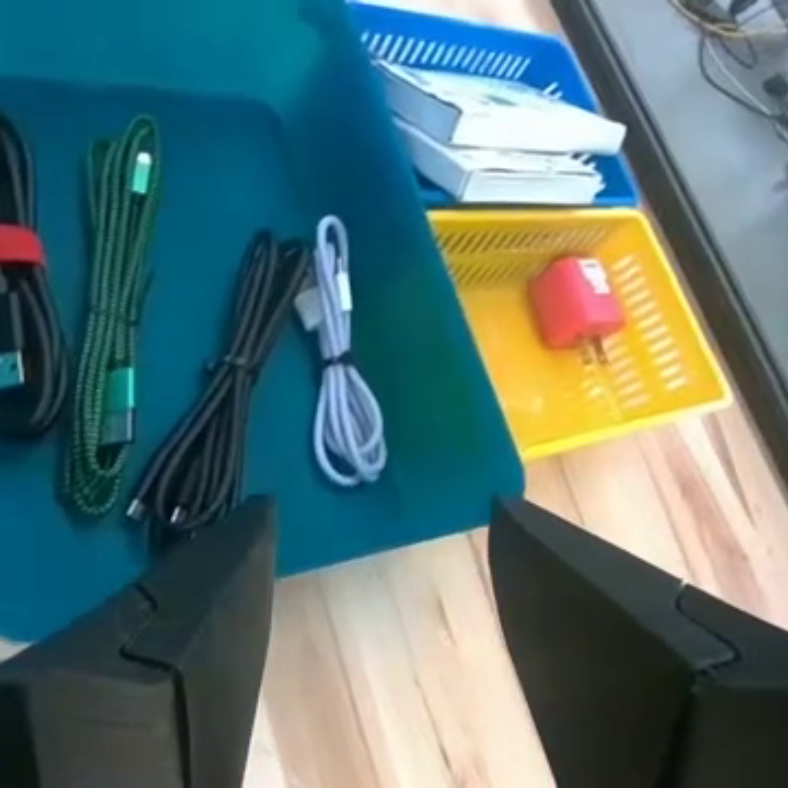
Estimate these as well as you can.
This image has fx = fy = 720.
### Are my fingertips within 40 cm of the teal tray at (379, 375)? Write 1 for yes and 0 for no.
1

### How much do I need to move up or down, in my own frame, to center the gripper on the small blue tray at (493, 44)? Reply in plain English.
A correction of 10.1 cm up.

### Left or right: where is the small yellow tray at (644, 375) relative to the jaws? Reply in plain English.
Easy: right.

### Is the pink-red block sitting left or right of the fingertips? Reply in plain English.
Easy: right.

### Left or right: where is the small blue tray at (493, 44) relative to the jaws? Reply in plain English.
I'm going with right.

### Along the approach direction, how far is the small yellow tray at (644, 375) past the fingertips? Reply in plain English.
Approximately 27.2 cm.

